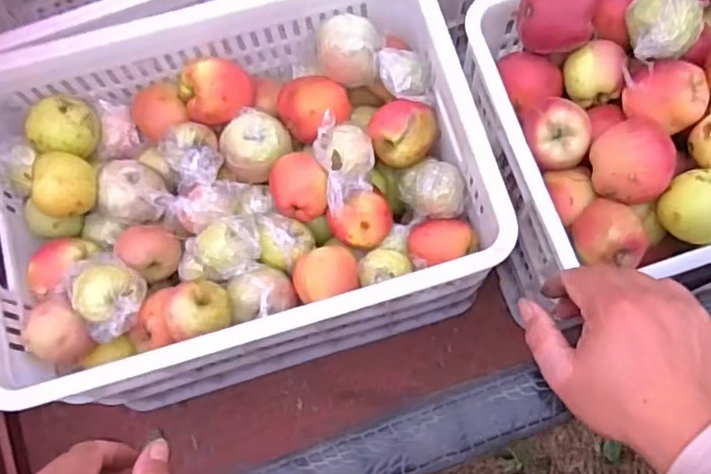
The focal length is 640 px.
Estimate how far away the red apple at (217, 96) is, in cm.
71.2
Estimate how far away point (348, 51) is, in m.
0.683
